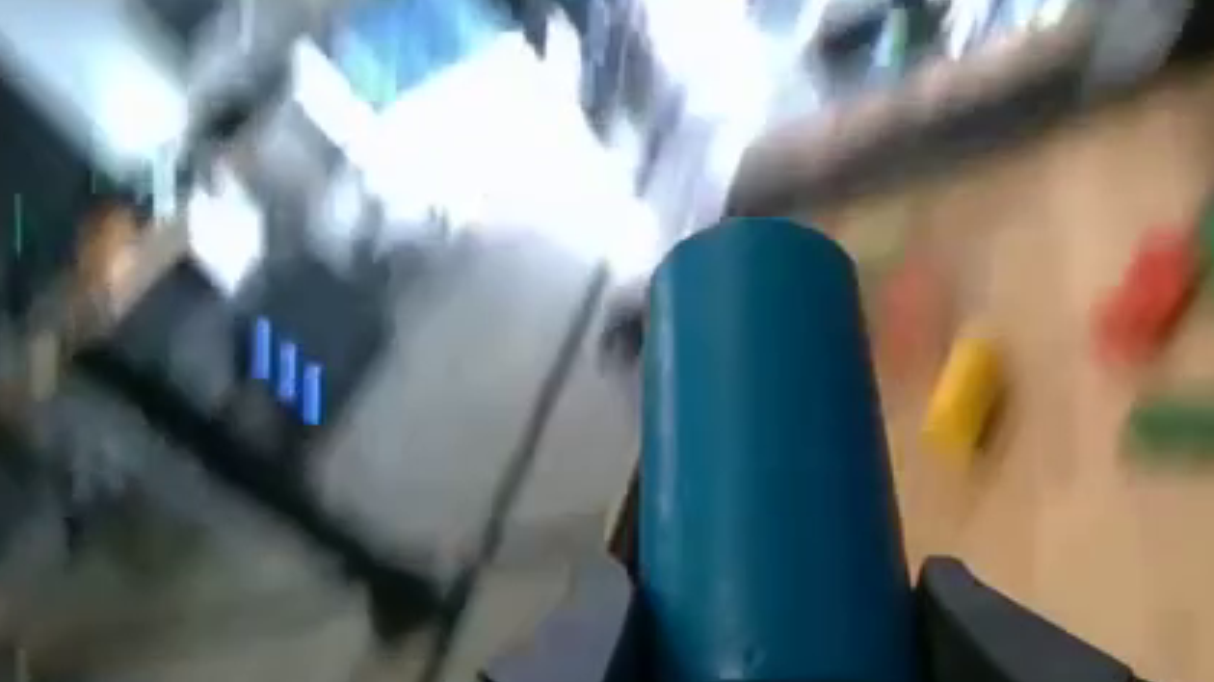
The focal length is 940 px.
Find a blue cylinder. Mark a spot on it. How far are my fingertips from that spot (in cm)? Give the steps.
Where the fingertips would meet: pixel (769, 608), depth ≈ 11.0 cm
Blue cylinder: pixel (773, 547), depth ≈ 9.0 cm
Ahead = object depth - fingertip depth = 9.0 - 11.0 = -2.0 cm
Right of the fingertips ≈ -0.1 cm
Down from the fingertips ≈ -0.9 cm
Straight-line distance = √(ahead² + right² + down²) = √((-2.0)² + (-0.1)² + (-0.9)²) = 2.2 cm
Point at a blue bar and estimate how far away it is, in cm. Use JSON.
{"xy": [310, 377], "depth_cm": 287.7}
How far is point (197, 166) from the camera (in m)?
3.002
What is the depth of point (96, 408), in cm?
271.2
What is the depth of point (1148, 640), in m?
0.363
